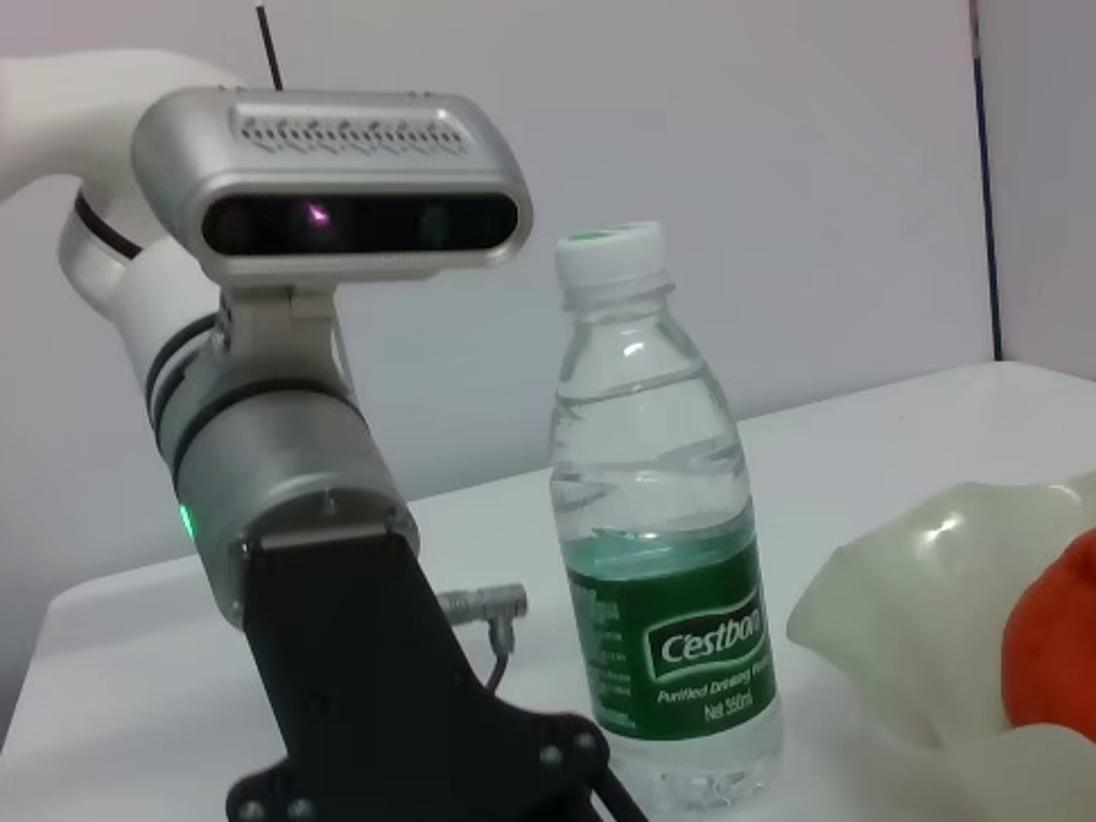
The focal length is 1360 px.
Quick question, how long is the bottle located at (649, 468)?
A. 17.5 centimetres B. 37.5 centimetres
A
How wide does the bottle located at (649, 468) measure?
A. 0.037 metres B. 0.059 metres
B
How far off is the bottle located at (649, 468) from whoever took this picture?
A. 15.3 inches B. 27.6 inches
A
